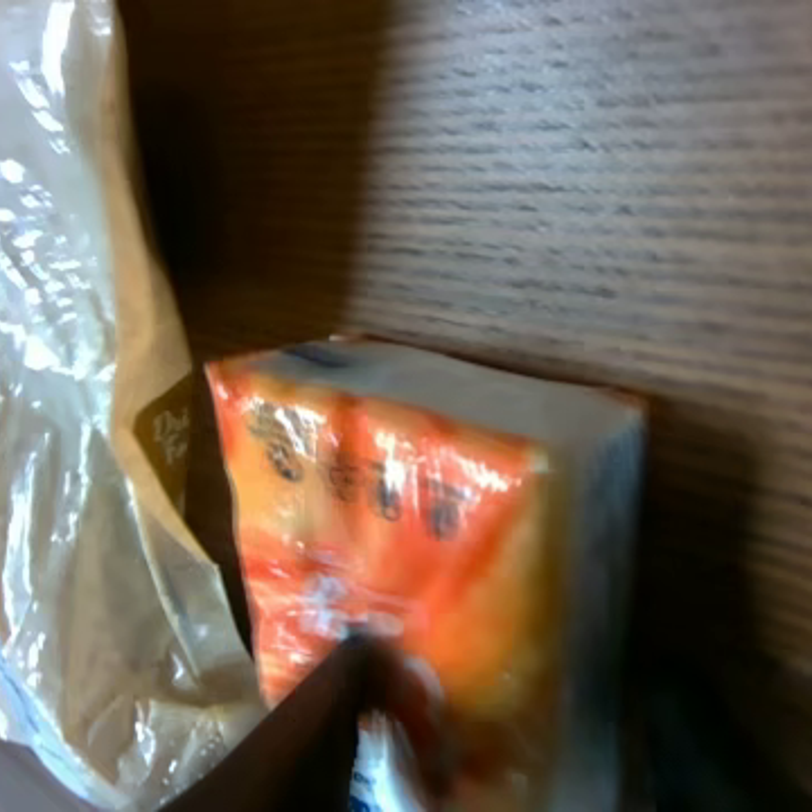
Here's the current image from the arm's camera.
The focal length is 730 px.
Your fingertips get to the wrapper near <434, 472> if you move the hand 0.7cm left, 3.4cm up and 0.8cm back.
